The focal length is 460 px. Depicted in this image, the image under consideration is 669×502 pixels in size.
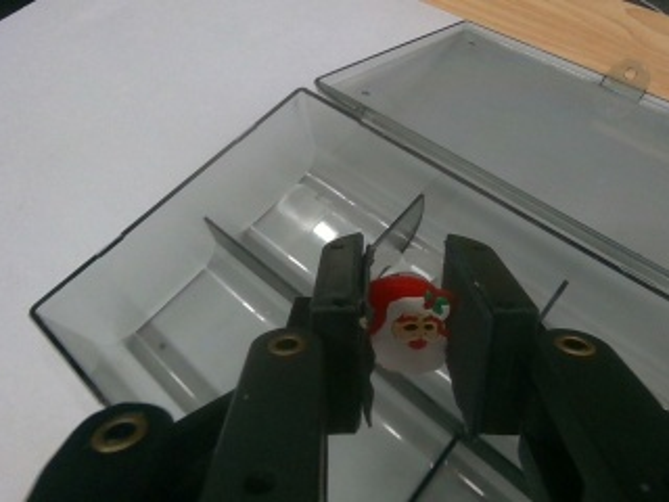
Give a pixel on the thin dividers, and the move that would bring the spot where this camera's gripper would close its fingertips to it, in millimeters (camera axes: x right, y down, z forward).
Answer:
(231, 245), offset (-55, -8, 66)

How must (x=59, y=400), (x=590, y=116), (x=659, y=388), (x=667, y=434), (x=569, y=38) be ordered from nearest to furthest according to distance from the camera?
(x=667, y=434) → (x=659, y=388) → (x=59, y=400) → (x=590, y=116) → (x=569, y=38)

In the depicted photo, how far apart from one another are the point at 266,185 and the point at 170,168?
63 millimetres

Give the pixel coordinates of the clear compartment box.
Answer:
(178, 262)

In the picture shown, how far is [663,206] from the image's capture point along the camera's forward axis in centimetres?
18.4

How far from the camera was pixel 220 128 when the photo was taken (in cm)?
23.9

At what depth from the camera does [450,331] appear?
9.1 cm

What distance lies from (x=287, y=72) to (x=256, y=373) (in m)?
0.225

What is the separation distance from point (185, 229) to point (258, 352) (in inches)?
4.50

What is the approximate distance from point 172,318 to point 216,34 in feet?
0.611

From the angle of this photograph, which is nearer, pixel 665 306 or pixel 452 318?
pixel 452 318

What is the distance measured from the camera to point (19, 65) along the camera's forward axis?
0.287 meters

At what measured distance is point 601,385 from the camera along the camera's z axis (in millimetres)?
59

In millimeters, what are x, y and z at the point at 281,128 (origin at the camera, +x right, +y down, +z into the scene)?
(-21, -49, 183)

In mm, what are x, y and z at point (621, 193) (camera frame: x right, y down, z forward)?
(125, -25, 190)

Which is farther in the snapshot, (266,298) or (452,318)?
(266,298)

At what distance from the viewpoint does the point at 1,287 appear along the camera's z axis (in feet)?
0.673

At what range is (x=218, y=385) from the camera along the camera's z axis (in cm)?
17.0

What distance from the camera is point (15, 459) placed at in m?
0.167
